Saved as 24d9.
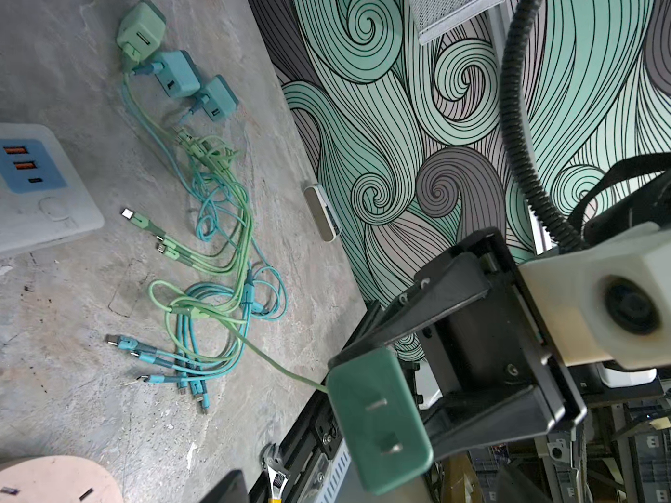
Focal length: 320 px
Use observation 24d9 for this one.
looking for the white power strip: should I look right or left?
left

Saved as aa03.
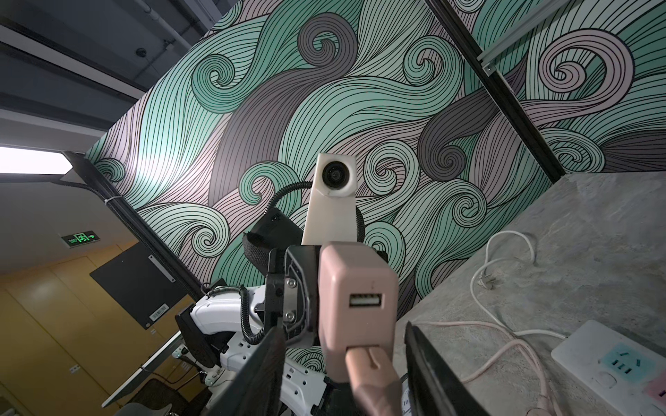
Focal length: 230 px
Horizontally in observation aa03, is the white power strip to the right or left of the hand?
right

